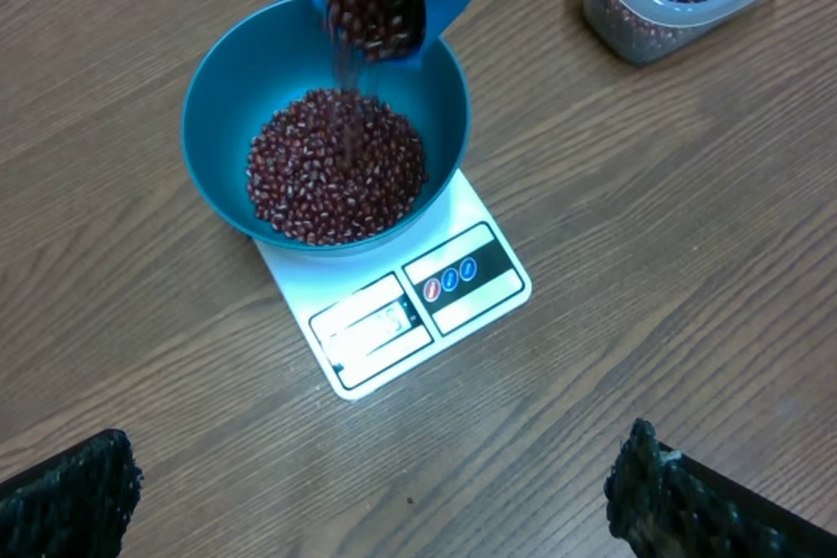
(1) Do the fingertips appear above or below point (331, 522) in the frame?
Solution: above
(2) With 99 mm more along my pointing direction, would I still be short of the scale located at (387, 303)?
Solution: yep
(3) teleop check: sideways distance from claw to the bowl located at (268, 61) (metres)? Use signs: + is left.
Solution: 0.08
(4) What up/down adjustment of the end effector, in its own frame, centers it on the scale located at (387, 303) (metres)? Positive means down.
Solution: 0.09
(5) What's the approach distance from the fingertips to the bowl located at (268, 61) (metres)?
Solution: 0.29
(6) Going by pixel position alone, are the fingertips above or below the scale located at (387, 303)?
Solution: below
